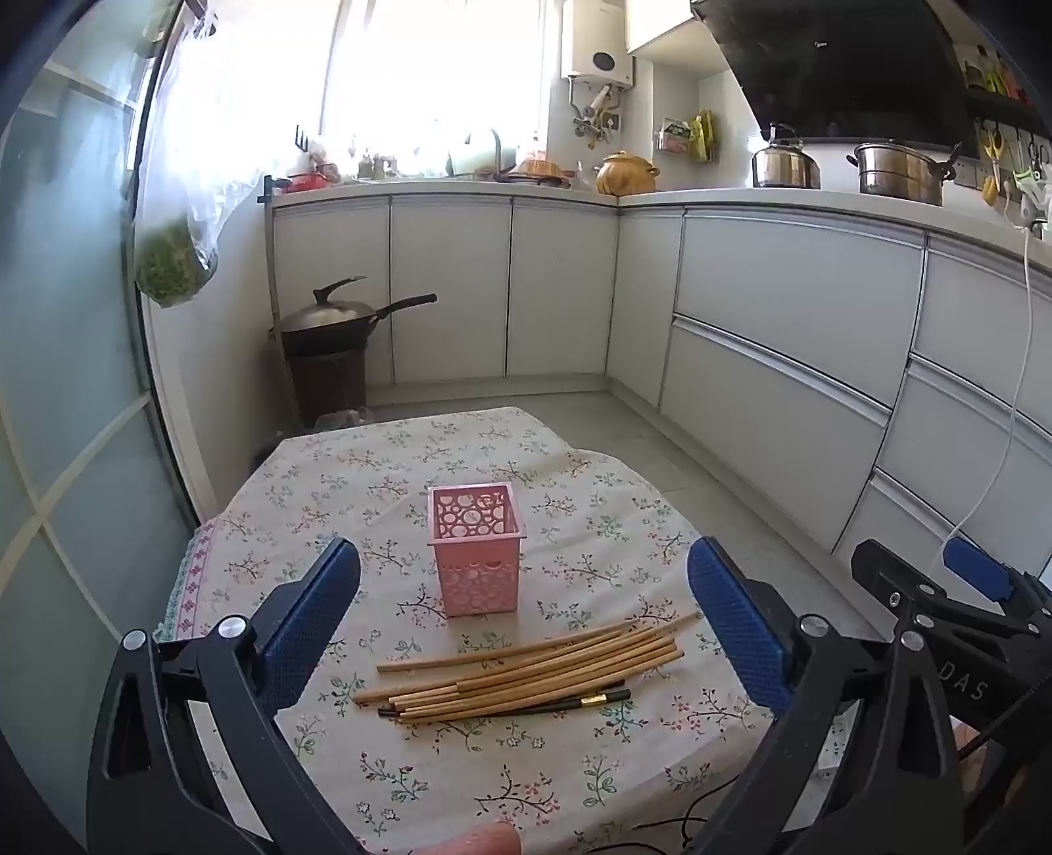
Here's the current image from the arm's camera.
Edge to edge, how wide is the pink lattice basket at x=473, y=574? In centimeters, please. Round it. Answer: roughly 7cm
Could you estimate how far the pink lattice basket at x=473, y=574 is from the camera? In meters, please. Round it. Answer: It's roughly 0.33m from the lens.
